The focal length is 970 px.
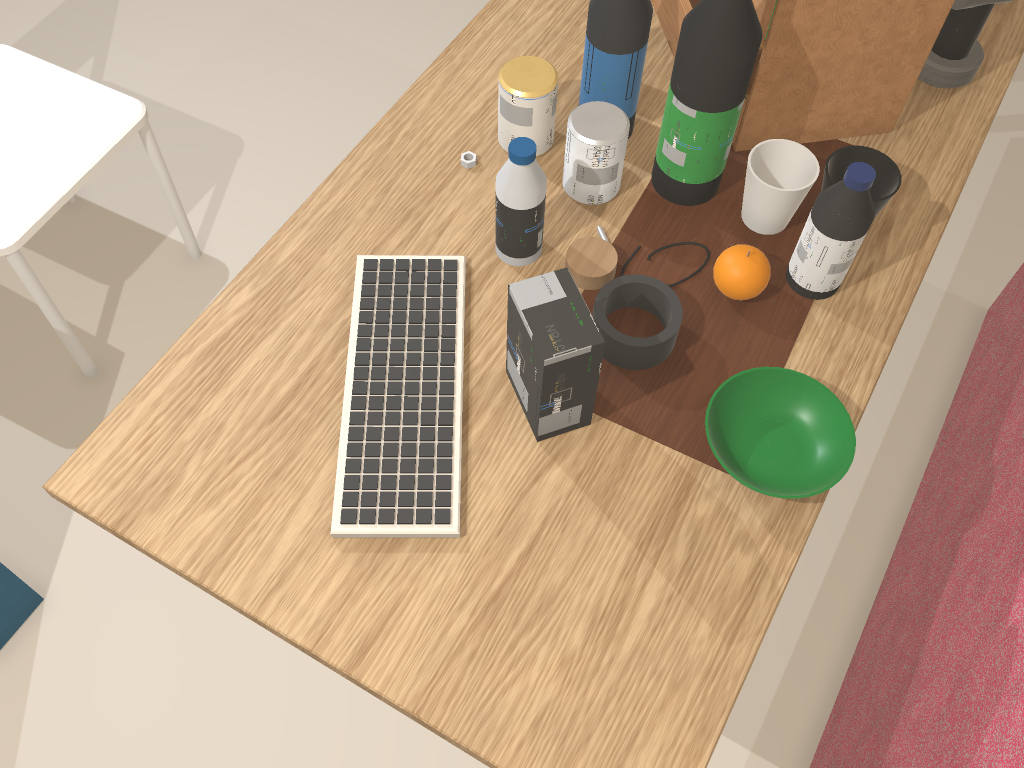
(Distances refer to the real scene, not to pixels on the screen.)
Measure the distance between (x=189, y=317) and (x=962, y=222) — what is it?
190.9 cm

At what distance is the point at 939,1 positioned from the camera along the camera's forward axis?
1.123 meters

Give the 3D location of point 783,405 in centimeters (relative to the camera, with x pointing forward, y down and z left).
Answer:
(106.4, 2.4, -29.8)

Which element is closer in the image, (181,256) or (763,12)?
(763,12)

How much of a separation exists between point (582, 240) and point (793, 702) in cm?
110.0

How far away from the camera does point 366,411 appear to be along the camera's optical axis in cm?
104.8

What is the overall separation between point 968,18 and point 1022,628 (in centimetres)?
78.0

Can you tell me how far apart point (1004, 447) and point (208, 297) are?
5.555 feet

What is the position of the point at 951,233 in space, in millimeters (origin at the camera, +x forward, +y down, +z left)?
(2418, -376, -1098)

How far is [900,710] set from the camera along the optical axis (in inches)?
53.53

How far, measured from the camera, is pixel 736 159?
127.1 cm

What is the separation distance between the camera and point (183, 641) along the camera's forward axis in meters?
1.851

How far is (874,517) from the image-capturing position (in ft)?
6.603

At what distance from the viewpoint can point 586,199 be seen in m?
1.214

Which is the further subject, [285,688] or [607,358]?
[285,688]

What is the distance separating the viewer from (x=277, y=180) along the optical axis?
2468 mm

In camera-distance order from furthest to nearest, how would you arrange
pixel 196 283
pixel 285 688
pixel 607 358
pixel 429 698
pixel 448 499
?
pixel 196 283 → pixel 285 688 → pixel 607 358 → pixel 448 499 → pixel 429 698
